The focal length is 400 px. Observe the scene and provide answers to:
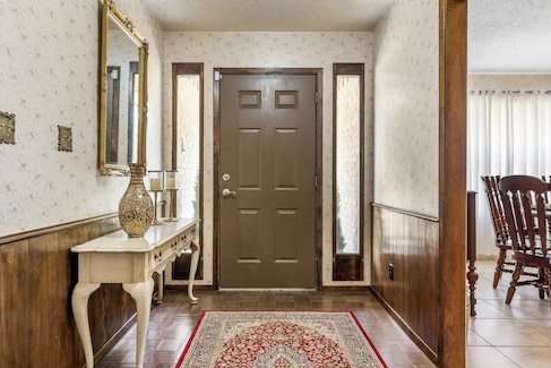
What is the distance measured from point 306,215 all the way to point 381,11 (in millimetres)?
1954

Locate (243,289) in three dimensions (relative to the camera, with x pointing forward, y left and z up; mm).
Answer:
(3877, 307, -1008)

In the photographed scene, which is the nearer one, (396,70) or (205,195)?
(396,70)

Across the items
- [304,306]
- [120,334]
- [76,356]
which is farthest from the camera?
[304,306]

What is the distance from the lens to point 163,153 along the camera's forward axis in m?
3.80

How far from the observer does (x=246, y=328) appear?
2.84m

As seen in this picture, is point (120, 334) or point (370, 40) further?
point (370, 40)

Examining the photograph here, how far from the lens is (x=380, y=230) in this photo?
3.57m

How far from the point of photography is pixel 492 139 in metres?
5.30

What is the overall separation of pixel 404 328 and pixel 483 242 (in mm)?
3117

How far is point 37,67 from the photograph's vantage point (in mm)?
1695

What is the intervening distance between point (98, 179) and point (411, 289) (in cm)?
216

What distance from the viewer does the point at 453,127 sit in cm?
225

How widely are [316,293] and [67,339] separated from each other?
231cm

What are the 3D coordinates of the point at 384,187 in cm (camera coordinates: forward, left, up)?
(350, -94, -3)

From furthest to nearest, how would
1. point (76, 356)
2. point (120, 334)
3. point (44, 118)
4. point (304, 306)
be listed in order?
point (304, 306), point (120, 334), point (76, 356), point (44, 118)

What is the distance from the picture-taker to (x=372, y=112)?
3873mm

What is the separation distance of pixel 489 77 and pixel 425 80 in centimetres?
350

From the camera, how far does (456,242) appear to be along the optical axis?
2.27m

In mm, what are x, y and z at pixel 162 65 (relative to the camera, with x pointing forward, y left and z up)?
(3779, 1089, 1144)

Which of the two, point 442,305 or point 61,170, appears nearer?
point 61,170

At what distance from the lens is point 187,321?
3.04 m

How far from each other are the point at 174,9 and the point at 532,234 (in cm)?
341
